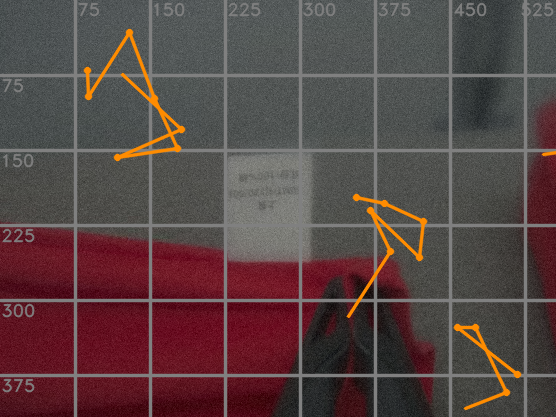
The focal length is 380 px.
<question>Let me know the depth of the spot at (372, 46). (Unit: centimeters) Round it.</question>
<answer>52 cm</answer>
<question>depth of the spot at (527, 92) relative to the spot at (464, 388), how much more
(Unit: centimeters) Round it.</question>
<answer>36 cm</answer>
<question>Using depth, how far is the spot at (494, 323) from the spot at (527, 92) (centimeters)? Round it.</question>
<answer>48 cm</answer>
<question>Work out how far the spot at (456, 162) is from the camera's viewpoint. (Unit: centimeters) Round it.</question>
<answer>25 cm</answer>
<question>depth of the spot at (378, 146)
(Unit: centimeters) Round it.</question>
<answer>29 cm</answer>
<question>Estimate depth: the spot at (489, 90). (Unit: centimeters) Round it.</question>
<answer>50 cm</answer>
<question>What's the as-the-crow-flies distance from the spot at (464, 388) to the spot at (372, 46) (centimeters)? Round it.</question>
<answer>49 cm</answer>
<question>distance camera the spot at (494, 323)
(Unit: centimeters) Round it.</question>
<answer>14 cm</answer>
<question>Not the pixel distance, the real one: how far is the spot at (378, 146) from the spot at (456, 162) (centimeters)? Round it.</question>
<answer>6 cm</answer>
